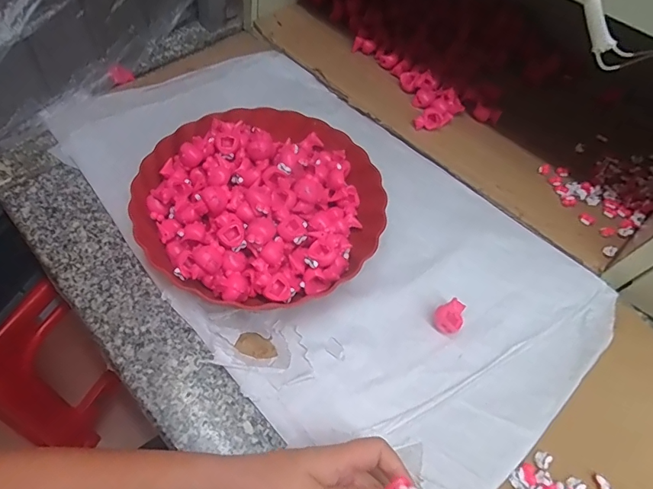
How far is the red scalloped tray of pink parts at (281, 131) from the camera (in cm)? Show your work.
Opposite edges: (127, 208), (386, 208)
Physical size ≈ 26.4 cm
Apparent size = 386 − 127 = 259 px
Focal length ≈ 440 px
Distance = focal length × physical size / apparent size = 440 × 26.4 / 259 = 44.8 cm
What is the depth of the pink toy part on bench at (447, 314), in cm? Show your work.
Opposite edges: (452, 298), (452, 334)
Physical size ≈ 3.4 cm
Apparent size = 334 − 298 = 36 px
Distance = focal length × physical size / apparent size = 440 × 3.4 / 36 = 41.6 cm
